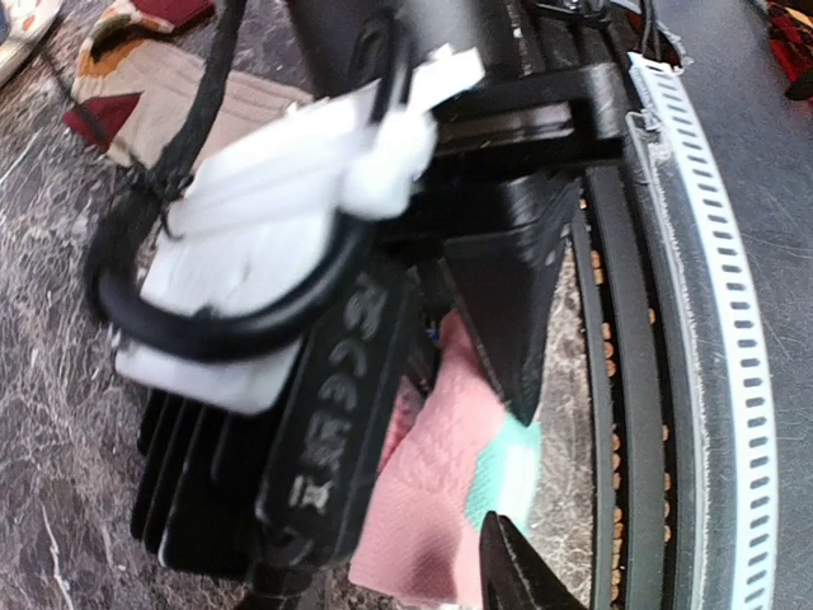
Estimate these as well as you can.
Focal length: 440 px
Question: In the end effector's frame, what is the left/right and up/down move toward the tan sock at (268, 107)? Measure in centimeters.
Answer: left by 6.7 cm, up by 9.6 cm

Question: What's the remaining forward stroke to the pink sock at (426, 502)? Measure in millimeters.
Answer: about 22 mm

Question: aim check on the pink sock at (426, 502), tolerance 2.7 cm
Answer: yes

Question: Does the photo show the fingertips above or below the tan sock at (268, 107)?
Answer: below

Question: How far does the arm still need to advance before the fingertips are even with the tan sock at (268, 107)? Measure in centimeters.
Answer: about 16.1 cm

